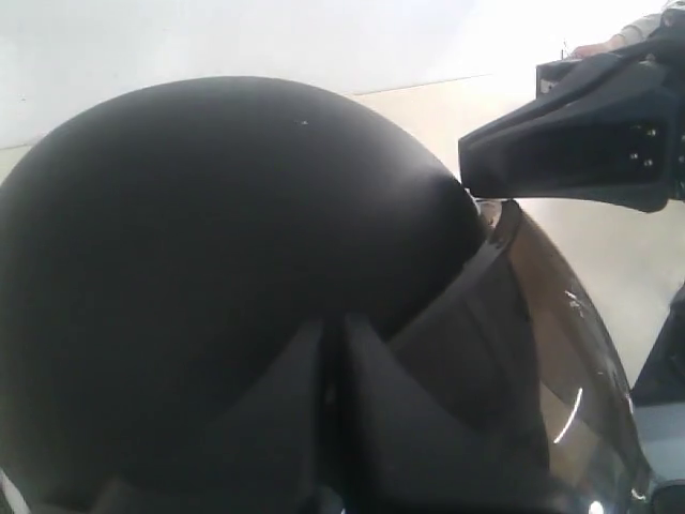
Please report the distance between the lens and the spot at [680, 242]. Roughly is fine.
Answer: About 45 inches.
For this image, determine the depth of the spot at [176, 23]. Roughly is fine.
Answer: About 24 inches.
Give the 3D distance separating the spot at [176, 23] and the spot at [605, 213]. Roughly is fine.
Answer: About 35 inches.
What is the distance between the spot at [517, 72] and the spot at [230, 35], measured point to point? Roughly is fine.
Answer: About 36 inches.
